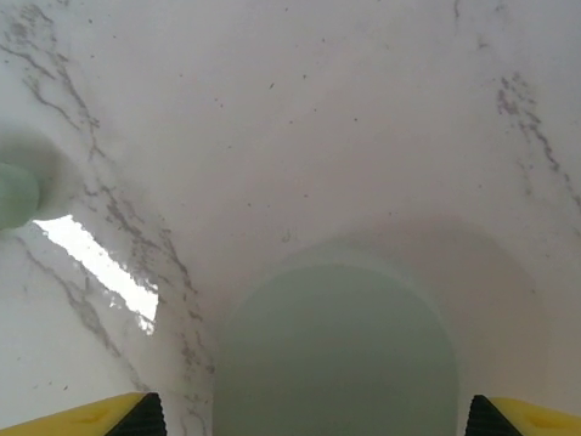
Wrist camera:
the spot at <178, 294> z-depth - 0.10 meters
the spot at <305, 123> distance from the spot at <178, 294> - 0.04 meters
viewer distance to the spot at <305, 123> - 0.09 meters
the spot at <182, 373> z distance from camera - 0.10 meters
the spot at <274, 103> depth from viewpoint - 0.09 meters
